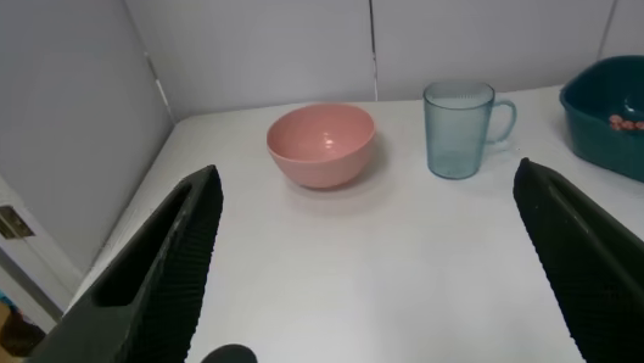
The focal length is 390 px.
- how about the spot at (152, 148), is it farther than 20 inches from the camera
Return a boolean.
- true
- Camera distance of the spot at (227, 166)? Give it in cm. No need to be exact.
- 63 centimetres
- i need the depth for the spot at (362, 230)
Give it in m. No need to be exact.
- 0.47 metres
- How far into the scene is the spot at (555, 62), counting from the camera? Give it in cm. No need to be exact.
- 70 centimetres
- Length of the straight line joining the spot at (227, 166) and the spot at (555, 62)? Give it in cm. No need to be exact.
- 61 centimetres
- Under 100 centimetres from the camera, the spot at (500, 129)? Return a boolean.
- true
